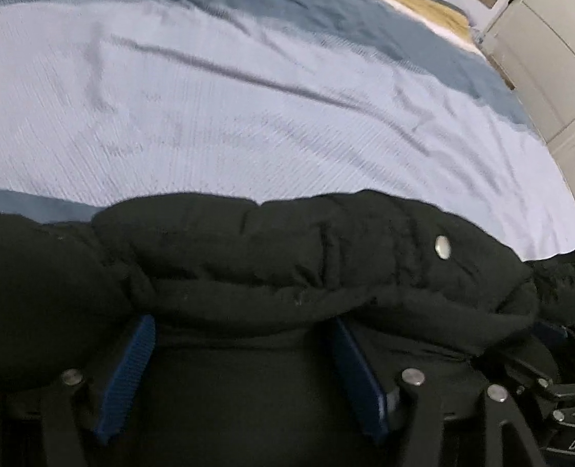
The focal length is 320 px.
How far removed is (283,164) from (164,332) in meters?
0.166

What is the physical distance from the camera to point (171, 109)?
22.7 cm

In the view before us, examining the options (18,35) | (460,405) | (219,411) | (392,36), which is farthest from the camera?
(392,36)

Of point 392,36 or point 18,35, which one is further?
point 392,36

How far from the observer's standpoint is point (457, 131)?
379 millimetres

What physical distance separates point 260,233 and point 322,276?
0.030 m

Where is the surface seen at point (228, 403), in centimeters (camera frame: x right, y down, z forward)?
(-1.9, 6.1, 9.9)

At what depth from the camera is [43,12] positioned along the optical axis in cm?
22.7

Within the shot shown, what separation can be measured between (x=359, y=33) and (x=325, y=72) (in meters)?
0.174

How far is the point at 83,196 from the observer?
0.174m

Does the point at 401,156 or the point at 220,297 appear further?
the point at 401,156

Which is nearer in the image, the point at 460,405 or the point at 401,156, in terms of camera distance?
the point at 460,405

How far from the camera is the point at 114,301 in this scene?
98 mm

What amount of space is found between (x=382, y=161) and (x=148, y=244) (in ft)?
0.790

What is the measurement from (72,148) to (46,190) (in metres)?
0.039

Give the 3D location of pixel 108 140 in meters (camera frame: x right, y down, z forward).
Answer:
(-0.130, -0.070, 0.197)

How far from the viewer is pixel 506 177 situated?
1.287 ft

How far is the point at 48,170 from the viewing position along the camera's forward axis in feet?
0.559

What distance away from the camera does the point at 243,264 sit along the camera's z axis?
0.380ft

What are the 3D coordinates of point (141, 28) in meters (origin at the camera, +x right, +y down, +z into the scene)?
(-0.149, -0.224, 0.258)

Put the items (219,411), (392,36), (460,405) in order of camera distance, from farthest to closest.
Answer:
(392,36) → (219,411) → (460,405)

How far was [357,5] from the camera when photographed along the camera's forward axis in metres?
0.488

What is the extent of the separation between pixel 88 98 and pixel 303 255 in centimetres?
22.3
